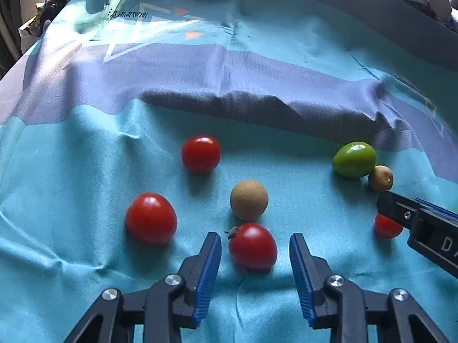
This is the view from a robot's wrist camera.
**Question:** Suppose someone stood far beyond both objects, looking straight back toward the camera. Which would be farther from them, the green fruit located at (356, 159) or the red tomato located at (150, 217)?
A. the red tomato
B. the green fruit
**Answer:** A.

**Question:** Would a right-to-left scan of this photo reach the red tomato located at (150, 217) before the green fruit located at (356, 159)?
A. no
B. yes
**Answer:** A.

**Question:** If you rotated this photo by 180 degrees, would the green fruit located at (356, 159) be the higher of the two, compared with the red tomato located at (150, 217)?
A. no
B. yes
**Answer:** A.

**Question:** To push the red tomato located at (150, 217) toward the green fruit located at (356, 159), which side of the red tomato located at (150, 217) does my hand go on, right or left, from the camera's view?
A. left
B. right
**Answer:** A.

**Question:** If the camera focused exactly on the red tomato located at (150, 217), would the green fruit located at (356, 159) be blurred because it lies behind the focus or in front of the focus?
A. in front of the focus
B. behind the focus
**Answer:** B.

